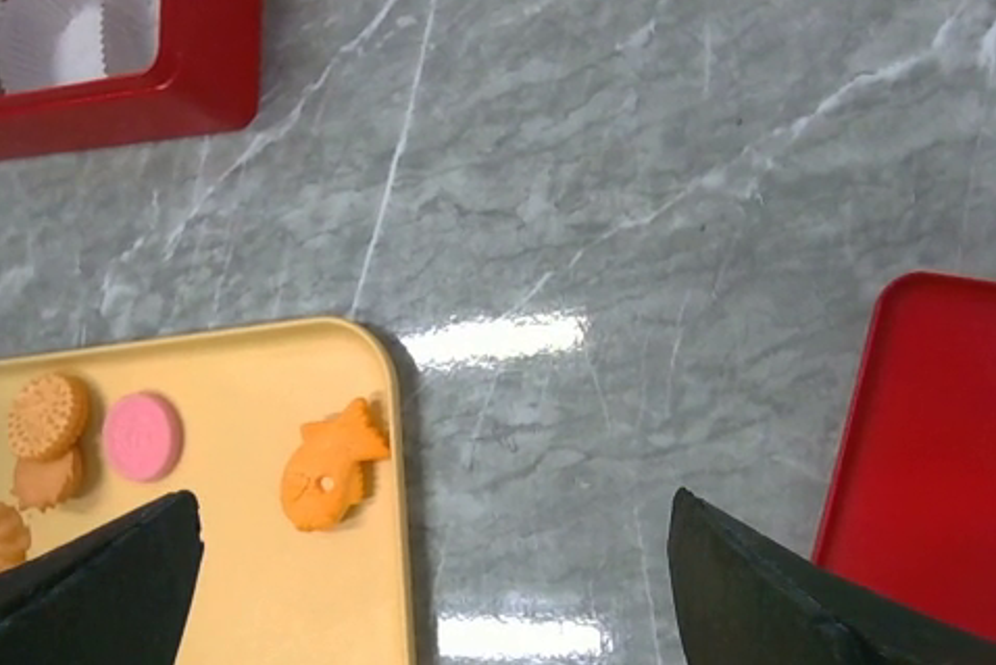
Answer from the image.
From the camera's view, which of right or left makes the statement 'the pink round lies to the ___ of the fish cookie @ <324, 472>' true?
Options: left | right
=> left
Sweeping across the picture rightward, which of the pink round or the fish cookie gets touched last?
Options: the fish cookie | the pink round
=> the fish cookie
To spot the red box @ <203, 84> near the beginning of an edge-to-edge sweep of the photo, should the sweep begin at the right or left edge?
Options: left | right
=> left
